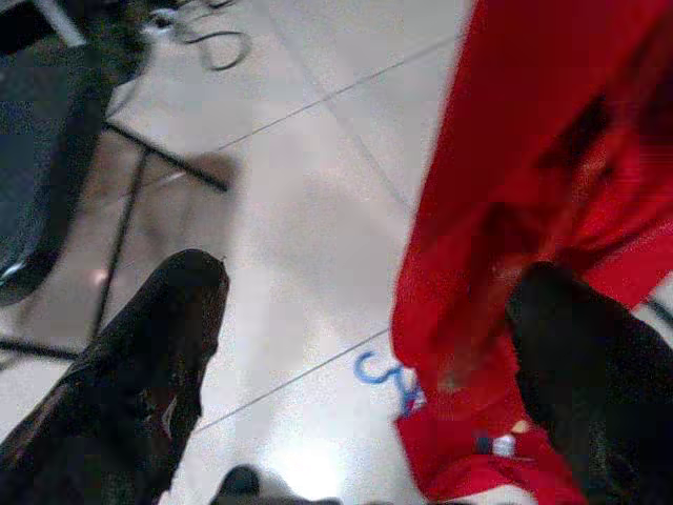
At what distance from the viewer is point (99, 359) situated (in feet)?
0.203

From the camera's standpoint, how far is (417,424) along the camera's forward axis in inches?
25.91

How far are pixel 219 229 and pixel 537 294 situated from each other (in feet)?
2.740

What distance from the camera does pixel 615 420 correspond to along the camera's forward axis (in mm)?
62

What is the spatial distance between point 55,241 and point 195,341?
0.506m

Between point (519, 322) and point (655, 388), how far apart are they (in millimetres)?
32

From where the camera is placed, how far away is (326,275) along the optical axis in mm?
797

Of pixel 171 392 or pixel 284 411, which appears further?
pixel 284 411

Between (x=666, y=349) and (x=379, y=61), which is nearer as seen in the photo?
(x=666, y=349)

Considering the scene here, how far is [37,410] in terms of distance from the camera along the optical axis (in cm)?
5.8

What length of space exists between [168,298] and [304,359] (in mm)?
686

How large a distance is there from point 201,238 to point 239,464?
435 mm

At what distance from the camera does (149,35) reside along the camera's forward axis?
1.130 metres

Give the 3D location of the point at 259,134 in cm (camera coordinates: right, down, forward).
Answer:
(-18.0, -26.0, 95.4)

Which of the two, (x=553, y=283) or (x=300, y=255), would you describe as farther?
(x=300, y=255)

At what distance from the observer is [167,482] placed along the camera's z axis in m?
0.068

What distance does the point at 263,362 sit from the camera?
0.746 m

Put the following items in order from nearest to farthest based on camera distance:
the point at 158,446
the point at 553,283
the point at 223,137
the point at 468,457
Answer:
the point at 158,446
the point at 553,283
the point at 468,457
the point at 223,137

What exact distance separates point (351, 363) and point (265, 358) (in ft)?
0.508

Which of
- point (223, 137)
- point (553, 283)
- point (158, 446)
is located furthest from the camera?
point (223, 137)

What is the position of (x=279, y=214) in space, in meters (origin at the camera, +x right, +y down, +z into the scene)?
(-0.122, -0.071, 0.865)

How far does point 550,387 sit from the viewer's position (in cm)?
7.7

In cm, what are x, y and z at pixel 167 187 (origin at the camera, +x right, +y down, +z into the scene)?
(-38.3, -13.7, 94.0)
